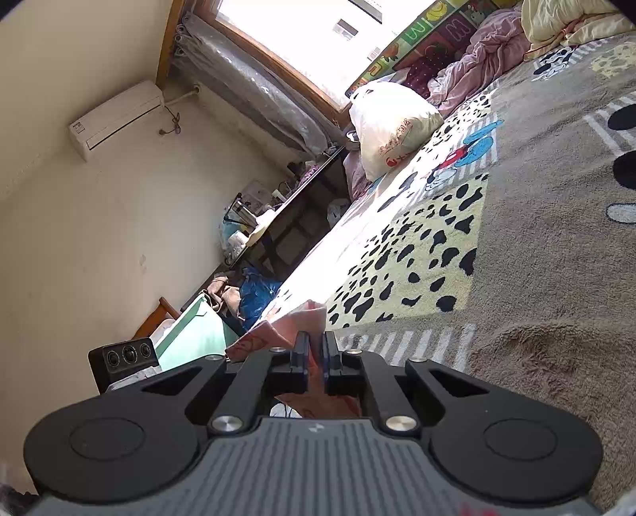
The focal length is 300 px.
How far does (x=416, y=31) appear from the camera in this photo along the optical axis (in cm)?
102.8

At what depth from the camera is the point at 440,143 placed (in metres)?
0.708

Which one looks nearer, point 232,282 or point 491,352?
point 491,352

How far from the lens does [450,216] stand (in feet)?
1.173

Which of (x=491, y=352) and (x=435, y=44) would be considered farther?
(x=435, y=44)

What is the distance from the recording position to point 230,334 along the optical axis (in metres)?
1.379

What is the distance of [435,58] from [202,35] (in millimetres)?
1582

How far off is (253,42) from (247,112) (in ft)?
1.763

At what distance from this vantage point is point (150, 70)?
5.825ft

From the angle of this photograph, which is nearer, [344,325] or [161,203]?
[344,325]

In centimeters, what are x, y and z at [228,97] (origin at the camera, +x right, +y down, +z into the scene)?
(-63.5, -126.2, 185.5)

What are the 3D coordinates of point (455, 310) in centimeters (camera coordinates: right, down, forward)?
(12.2, 3.7, 23.4)

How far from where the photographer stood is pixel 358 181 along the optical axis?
1.260 meters

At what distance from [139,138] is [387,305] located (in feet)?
7.637

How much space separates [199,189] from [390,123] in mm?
1539

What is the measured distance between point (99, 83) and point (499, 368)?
2.543 meters

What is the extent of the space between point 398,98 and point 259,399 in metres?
1.089

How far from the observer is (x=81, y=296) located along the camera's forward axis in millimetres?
1452

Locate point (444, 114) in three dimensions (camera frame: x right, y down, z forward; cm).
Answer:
(46.0, -54.6, 87.3)

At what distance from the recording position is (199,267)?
1.852 meters

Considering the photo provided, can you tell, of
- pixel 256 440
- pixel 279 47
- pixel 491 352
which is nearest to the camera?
pixel 256 440

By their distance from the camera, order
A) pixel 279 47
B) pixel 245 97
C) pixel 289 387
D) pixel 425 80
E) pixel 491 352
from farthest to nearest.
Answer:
pixel 245 97, pixel 279 47, pixel 425 80, pixel 491 352, pixel 289 387

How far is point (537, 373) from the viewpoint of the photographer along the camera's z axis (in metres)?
0.130
